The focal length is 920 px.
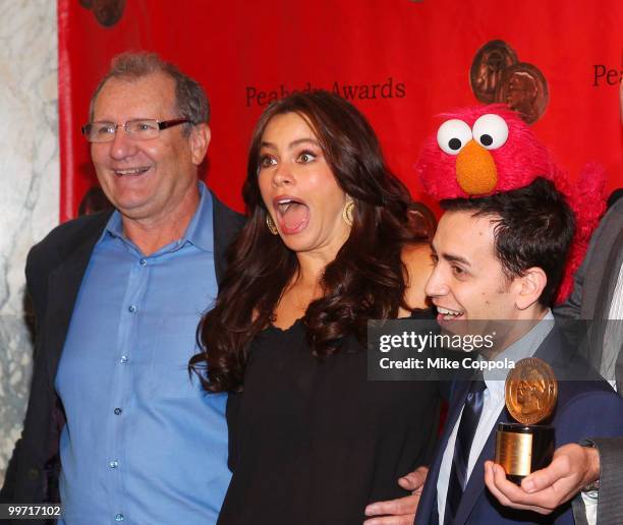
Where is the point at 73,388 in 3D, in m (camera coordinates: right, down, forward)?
(-0.72, 0.38, 2.79)

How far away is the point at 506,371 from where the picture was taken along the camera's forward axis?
195 cm

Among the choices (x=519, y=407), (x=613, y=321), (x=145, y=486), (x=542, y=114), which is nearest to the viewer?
(x=519, y=407)

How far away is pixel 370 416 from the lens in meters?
2.30

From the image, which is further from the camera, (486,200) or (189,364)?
(189,364)

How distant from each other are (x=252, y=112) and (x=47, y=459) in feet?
5.38

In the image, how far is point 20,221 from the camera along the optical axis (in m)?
4.16

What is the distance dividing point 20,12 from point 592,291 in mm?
3002

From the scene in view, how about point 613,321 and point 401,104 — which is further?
point 401,104

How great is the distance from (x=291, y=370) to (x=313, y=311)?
0.54 ft

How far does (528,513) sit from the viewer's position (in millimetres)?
1785

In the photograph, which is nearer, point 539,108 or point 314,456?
point 314,456

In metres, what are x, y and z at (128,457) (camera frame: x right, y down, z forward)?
(-0.52, 0.56, 2.65)

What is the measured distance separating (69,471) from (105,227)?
80 centimetres

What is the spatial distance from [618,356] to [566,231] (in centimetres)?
34

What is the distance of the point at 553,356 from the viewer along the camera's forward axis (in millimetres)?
1889

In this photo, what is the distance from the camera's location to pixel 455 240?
1981 millimetres

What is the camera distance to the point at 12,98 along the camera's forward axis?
4.15m

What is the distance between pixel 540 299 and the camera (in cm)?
196

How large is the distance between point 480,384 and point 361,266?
23.7 inches

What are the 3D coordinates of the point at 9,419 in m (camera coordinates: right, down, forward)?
(-1.36, 0.71, 4.16)

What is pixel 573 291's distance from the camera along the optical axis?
7.72ft

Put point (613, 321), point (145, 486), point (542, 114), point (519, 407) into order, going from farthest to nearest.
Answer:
1. point (542, 114)
2. point (145, 486)
3. point (613, 321)
4. point (519, 407)
